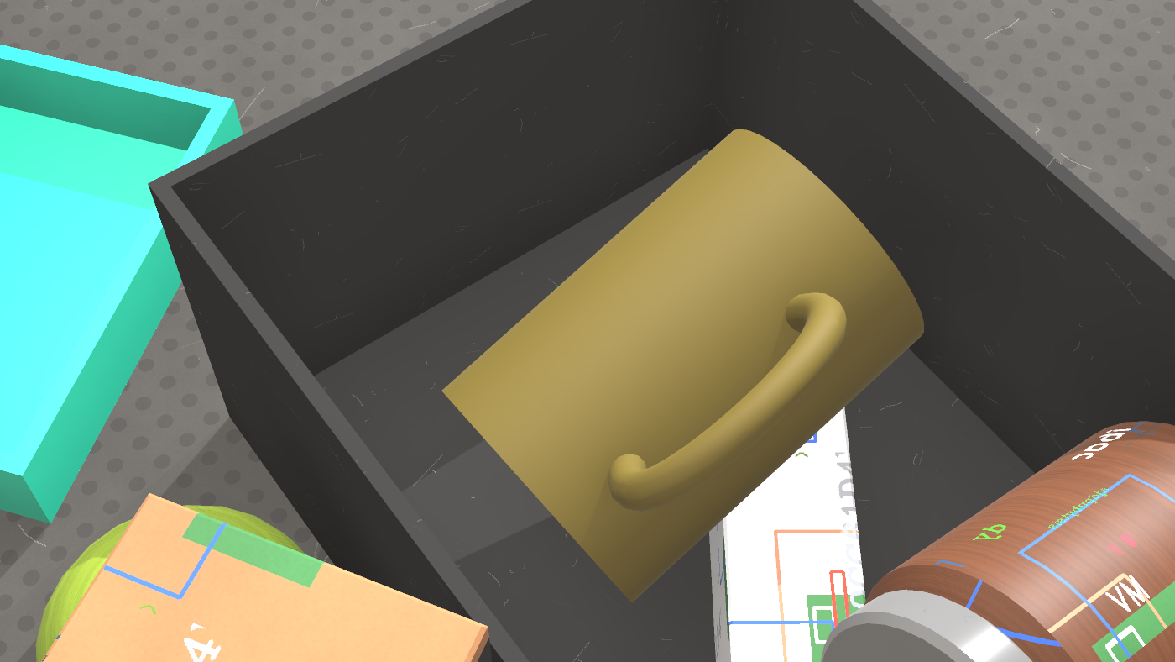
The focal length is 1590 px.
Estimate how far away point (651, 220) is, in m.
0.434
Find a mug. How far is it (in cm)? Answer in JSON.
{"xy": [691, 357], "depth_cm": 41.0}
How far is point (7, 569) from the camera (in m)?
0.489
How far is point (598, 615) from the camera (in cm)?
47.8
